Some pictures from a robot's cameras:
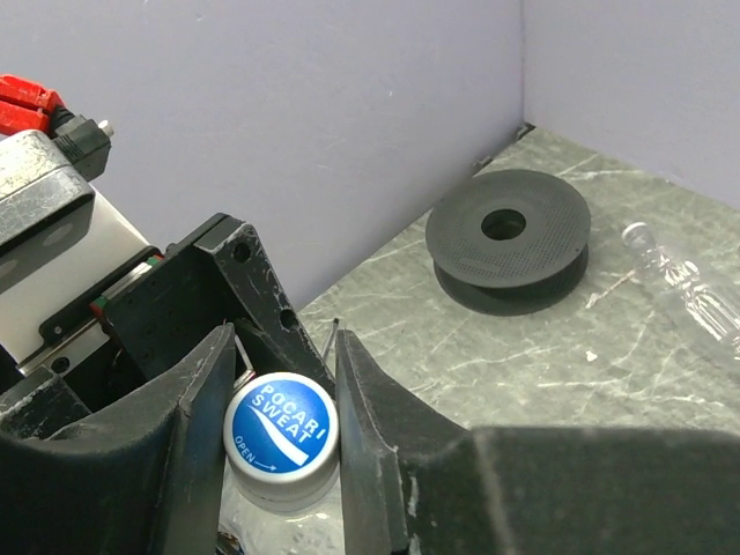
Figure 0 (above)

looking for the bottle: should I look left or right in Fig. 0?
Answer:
right
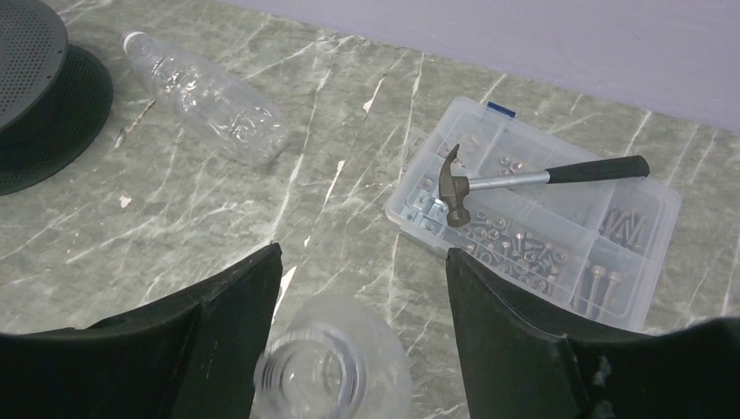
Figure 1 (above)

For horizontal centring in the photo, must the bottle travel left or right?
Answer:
right
